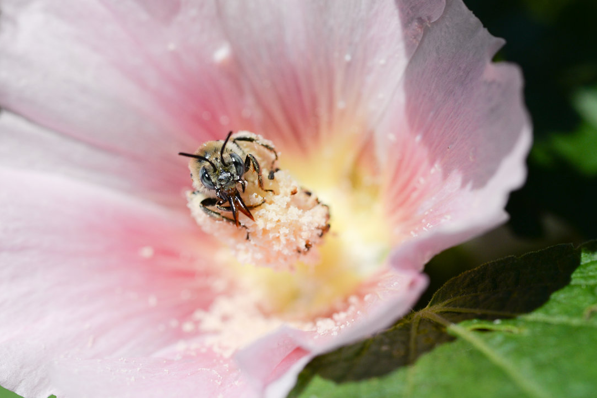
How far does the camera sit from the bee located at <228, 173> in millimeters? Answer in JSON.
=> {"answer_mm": 101}
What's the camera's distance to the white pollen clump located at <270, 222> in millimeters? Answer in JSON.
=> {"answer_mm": 105}
